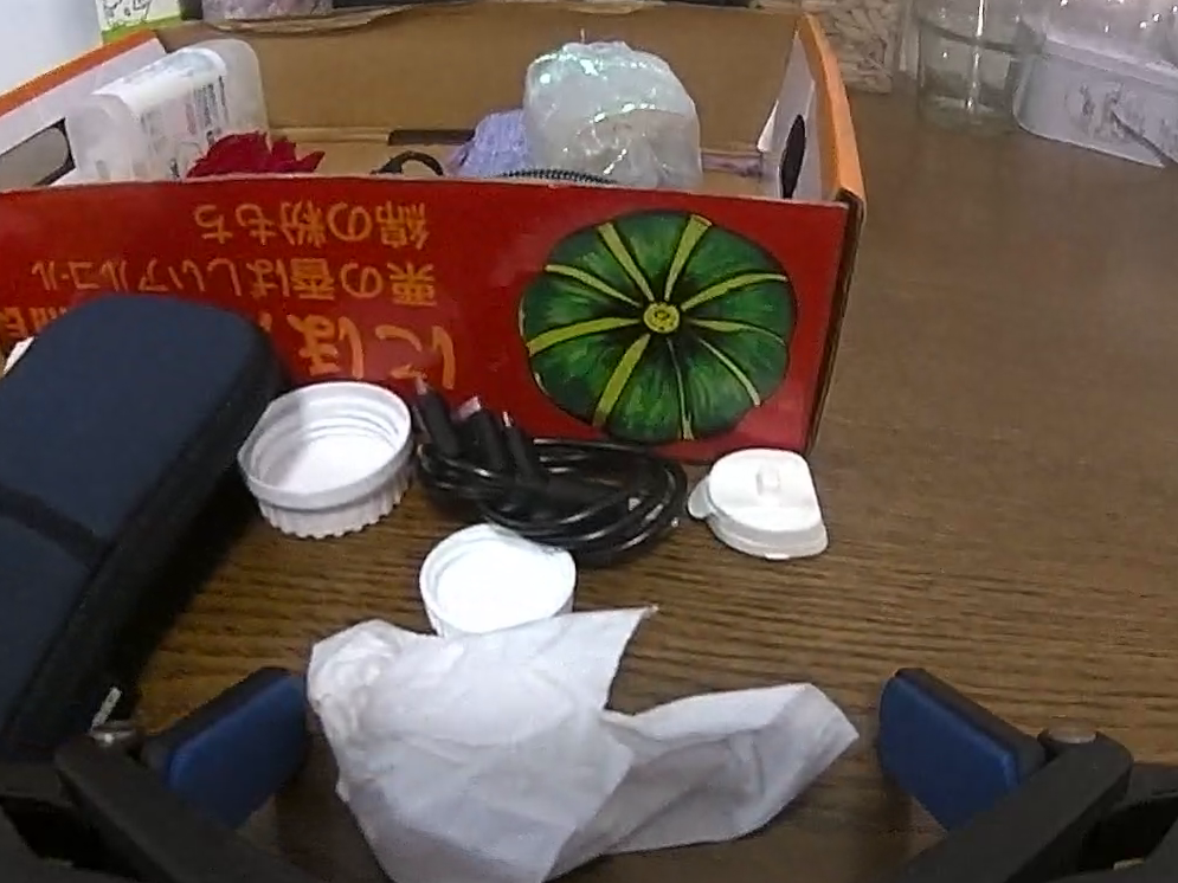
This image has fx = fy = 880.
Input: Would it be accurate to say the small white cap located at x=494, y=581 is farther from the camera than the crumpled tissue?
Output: yes
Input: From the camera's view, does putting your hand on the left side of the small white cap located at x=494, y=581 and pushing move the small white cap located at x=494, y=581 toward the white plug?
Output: yes
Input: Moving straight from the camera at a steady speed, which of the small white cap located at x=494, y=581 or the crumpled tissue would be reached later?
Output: the small white cap
